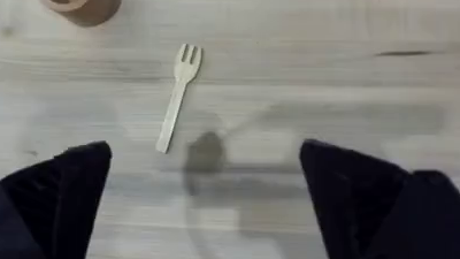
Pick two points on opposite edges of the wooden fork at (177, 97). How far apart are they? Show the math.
Physical size ≈ 11.2 cm
Edge pixels: (162, 152), (192, 45)
Apparent size = √((192 − 162)² + (152 − 45)²) = 111 px
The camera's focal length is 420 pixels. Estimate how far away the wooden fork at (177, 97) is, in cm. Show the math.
Depth = focal length × physical size ÷ apparent size = 420 × 11.2 ÷ 111 = 42.4 cm
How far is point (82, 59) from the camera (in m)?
0.437
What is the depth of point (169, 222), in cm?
42.4
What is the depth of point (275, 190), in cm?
41.5
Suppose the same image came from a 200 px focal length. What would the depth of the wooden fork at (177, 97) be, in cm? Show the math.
Depth = focal length × physical size ÷ apparent size = 200 × 11.2 ÷ 111 = 20.2 cm
